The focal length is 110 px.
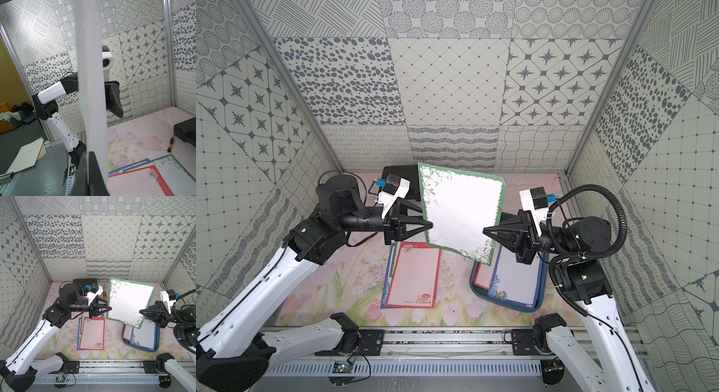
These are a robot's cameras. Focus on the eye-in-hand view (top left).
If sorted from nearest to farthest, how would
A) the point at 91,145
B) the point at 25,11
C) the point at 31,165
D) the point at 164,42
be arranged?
the point at 91,145
the point at 25,11
the point at 31,165
the point at 164,42

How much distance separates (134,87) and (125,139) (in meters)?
0.362

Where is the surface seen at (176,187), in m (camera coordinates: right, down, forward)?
(0.294, 0.315, 0.456)

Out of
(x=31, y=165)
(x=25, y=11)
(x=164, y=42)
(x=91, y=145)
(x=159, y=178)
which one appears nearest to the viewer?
(x=91, y=145)

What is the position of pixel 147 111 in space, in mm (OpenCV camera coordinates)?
(393, 98, 939)

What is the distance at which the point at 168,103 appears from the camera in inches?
37.39

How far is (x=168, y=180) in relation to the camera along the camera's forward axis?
1.579ft

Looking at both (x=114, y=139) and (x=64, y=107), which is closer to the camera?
(x=114, y=139)

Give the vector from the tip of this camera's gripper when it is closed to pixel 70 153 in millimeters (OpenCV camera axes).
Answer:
(-128, 207, 445)

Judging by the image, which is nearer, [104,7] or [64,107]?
[104,7]

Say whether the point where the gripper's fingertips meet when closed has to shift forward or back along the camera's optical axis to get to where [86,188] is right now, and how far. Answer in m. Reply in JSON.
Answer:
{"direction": "back", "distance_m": 0.034}

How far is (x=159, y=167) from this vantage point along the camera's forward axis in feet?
1.746

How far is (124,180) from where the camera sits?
1.684ft

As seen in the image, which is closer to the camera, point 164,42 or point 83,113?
point 83,113

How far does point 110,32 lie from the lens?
71.4 centimetres

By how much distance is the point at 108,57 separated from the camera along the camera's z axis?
0.769ft

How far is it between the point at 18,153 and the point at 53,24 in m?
0.931

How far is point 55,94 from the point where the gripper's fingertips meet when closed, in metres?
0.375

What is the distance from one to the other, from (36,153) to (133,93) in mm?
845

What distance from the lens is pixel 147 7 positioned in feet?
2.339

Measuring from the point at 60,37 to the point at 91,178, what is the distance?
76.4 centimetres

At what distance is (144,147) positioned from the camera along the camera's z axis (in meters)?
0.647

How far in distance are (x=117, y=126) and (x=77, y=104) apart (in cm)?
34.3

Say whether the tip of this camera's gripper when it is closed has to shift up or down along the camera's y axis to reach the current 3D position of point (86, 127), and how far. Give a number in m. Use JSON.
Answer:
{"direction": "up", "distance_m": 0.024}

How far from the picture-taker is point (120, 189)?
0.488m

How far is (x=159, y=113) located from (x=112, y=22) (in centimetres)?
68.5

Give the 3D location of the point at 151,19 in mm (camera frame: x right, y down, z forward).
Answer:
(342, -474, 738)
